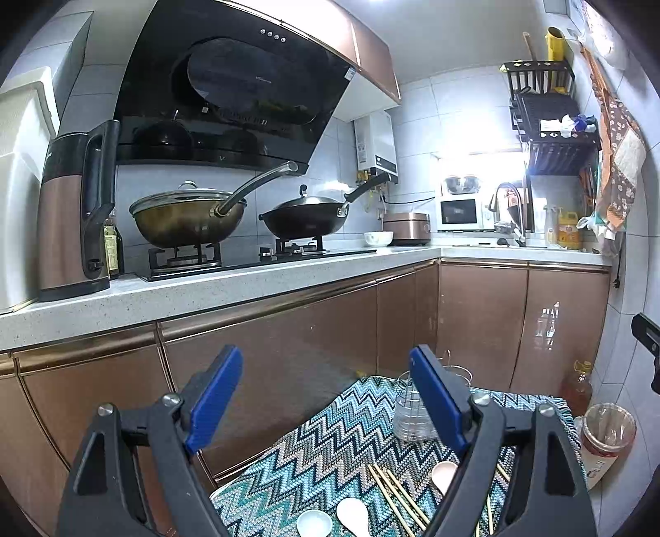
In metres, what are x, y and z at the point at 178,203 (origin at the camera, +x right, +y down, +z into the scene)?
(-0.319, -0.160, 0.463)

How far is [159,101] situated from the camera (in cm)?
51.0

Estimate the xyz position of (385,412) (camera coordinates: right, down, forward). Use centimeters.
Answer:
(13.6, 30.8, 51.2)

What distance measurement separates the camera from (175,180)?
766 millimetres

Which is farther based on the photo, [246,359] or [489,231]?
[489,231]

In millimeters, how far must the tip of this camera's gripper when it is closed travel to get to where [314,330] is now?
406

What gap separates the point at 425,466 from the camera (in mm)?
329

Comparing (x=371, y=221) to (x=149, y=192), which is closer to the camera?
(x=149, y=192)

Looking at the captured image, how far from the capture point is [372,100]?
114.6cm

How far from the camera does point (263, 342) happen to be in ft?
1.42

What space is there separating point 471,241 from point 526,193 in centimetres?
51.5

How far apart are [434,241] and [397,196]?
43.6 cm

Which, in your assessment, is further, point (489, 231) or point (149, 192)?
point (489, 231)

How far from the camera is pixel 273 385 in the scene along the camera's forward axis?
452mm

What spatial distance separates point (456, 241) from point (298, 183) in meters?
1.11

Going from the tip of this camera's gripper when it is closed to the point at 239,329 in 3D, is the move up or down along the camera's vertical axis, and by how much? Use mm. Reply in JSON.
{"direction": "down", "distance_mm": 49}

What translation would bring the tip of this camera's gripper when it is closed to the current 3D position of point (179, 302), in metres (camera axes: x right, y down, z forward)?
(-0.207, -0.001, 0.183)

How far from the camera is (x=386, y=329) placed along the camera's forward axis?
2.523ft

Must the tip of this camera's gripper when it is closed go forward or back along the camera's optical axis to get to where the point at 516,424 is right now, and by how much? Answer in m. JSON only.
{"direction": "back", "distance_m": 0.074}

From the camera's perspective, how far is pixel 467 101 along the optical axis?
4.206 feet

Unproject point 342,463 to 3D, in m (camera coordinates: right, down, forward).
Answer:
(0.030, 0.332, 0.367)

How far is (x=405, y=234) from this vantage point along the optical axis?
1514 mm

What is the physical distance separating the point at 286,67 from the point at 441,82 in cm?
146.6

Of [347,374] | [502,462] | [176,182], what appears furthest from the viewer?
[176,182]

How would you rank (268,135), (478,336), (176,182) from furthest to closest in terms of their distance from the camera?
(478,336), (268,135), (176,182)

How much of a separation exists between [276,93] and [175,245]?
610mm

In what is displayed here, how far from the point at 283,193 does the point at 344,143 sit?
2.081 ft
